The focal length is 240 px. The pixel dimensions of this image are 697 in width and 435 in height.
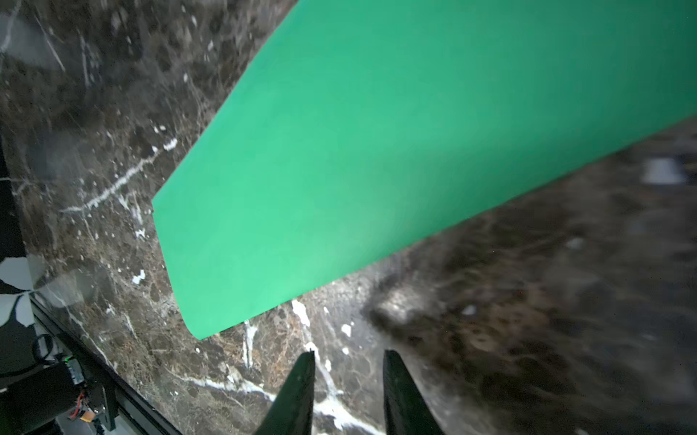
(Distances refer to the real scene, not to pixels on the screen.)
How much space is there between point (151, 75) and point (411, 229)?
0.662 feet

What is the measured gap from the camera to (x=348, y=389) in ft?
0.413

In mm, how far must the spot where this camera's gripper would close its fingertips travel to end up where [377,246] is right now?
45

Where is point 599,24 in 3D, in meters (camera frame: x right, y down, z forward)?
(0.067, -0.049, 0.064)

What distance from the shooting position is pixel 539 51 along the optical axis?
71mm

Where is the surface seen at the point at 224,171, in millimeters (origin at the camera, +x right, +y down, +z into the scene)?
(-71, -29, 146)

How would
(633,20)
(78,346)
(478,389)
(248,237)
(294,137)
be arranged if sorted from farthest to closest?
(78,346) → (248,237) → (294,137) → (478,389) → (633,20)

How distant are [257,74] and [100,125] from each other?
0.202 meters

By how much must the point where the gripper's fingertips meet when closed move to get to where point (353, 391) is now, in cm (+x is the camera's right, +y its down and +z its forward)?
(0.4, 2.9, 2.9)

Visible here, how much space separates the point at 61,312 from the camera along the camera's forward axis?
0.387 metres

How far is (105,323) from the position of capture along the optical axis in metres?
0.296

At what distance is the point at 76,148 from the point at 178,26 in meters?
0.214

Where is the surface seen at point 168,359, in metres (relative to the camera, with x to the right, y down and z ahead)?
(-0.160, 0.116, 0.223)

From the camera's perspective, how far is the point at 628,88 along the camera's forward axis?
64 mm

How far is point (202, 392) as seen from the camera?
201mm

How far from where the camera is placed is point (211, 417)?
20.0 centimetres

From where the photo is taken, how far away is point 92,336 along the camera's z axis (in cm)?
33.0

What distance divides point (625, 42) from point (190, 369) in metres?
0.295

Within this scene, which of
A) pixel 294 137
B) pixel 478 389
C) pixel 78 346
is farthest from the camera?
pixel 78 346

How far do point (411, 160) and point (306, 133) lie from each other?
5.1 centimetres

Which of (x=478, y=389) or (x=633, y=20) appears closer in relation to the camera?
(x=633, y=20)

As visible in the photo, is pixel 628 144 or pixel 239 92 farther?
pixel 239 92

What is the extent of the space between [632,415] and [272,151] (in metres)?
0.161

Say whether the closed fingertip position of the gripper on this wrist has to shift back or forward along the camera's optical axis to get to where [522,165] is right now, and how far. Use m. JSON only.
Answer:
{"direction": "back", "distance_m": 0.018}

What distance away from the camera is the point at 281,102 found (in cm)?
11.8

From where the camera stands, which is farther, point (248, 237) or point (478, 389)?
point (248, 237)

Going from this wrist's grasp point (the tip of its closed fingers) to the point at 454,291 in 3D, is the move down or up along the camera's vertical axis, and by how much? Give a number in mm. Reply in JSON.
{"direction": "up", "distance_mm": 26}
